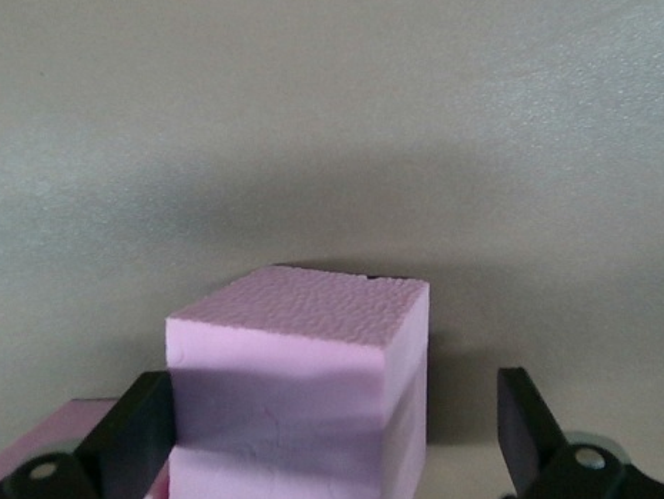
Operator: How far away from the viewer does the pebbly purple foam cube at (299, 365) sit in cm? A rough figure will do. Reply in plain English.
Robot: Close to 14 cm.
